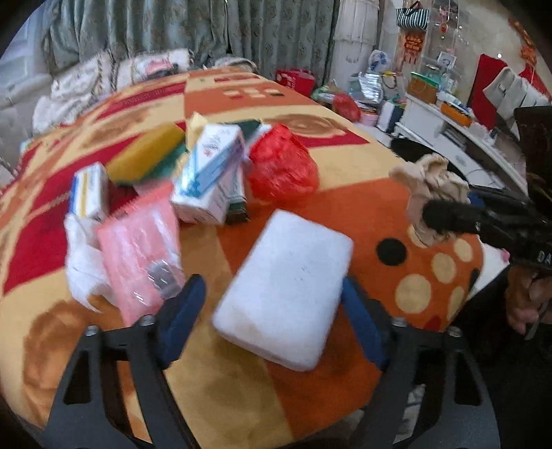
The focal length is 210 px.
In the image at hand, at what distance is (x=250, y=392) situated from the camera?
0.090 m

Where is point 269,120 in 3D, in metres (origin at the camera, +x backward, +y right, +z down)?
(-0.325, -0.006, -0.176)

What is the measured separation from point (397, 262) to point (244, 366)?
0.138 m

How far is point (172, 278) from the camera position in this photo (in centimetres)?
11.0

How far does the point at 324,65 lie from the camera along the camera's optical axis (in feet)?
6.370

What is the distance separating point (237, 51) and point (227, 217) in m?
2.112

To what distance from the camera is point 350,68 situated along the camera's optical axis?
69.43 inches

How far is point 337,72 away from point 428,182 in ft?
8.342

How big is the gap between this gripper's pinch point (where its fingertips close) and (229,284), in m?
0.029

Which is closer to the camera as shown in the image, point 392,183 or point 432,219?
point 432,219

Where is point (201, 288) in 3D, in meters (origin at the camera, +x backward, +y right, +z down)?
(-0.102, -0.037, 0.032)

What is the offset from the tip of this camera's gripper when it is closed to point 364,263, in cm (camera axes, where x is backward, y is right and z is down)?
(-2.0, 7.0, -0.6)

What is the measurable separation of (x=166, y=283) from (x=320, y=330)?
8.6 cm

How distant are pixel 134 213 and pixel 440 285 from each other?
0.812 ft

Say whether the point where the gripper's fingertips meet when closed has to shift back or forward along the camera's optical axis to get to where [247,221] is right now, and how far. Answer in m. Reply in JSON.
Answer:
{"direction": "forward", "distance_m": 0.040}

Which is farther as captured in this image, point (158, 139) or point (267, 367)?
point (158, 139)

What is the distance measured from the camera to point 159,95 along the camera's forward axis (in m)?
0.482

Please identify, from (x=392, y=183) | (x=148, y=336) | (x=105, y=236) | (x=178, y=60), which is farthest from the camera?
(x=178, y=60)

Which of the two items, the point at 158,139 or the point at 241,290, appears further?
the point at 158,139

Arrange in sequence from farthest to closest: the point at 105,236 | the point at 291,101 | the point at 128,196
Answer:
the point at 291,101, the point at 128,196, the point at 105,236

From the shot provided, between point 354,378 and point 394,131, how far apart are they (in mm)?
2116

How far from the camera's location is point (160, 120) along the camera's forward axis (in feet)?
1.090

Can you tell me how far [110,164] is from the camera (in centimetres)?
16.1

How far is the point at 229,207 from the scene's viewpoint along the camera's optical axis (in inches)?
6.03

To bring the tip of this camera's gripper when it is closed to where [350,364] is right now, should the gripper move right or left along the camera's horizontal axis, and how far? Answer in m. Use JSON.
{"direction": "right", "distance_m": 0.047}

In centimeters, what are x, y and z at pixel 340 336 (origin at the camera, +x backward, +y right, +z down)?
(-11.5, 4.2, 6.8)

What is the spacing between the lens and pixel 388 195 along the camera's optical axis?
210mm
